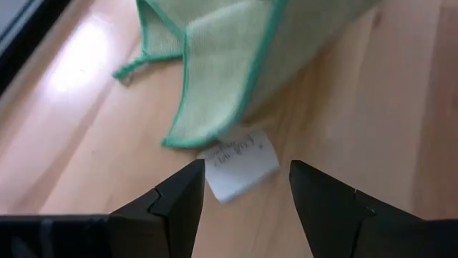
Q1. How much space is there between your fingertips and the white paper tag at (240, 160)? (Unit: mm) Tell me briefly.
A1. The separation between the fingertips and the white paper tag at (240, 160) measures 48 millimeters.

